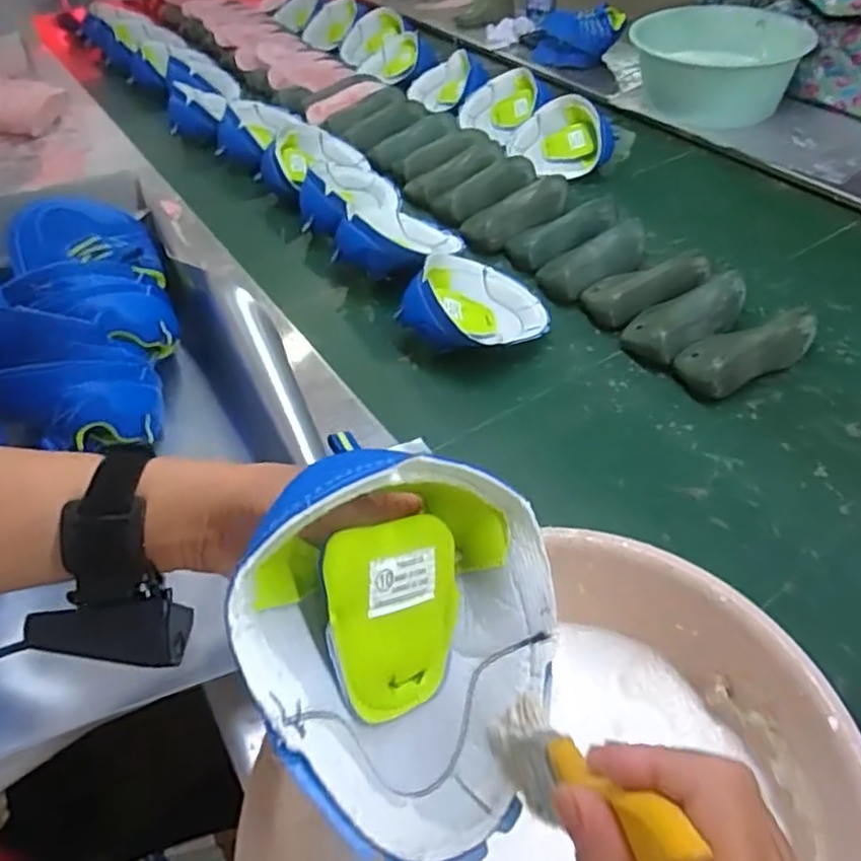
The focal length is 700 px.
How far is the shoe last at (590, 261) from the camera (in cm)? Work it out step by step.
Endpoints: (543, 293), (645, 235)
True span ≈ 15.6 cm
Apparent span = √((645 − 543)² + (293 − 235)²) = 117 px
Depth = focal length × true span ÷ apparent span = 700 × 15.6 ÷ 117 = 93.3 cm
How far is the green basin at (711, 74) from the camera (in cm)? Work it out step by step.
Endpoints: (628, 37), (818, 37)
True span ≈ 35.5 cm
Apparent span = 818 − 628 = 190 px
Depth = focal length × true span ÷ apparent span = 700 × 35.5 ÷ 190 = 130.8 cm
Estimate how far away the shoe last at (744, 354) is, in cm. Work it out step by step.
Endpoints: (680, 383), (816, 317)
True span ≈ 16.9 cm
Apparent span = √((816 − 680)² + (383 − 317)²) = 151 px
Depth = focal length × true span ÷ apparent span = 700 × 16.9 ÷ 151 = 78.3 cm
